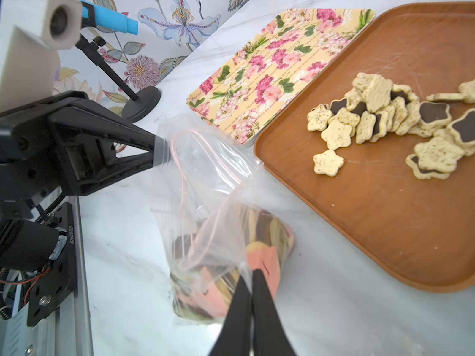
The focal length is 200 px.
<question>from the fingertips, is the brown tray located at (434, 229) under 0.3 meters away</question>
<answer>Yep</answer>
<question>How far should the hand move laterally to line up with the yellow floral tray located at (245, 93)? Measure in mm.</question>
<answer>14 millimeters left</answer>
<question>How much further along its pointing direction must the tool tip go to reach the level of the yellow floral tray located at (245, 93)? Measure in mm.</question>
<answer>Approximately 306 millimeters</answer>
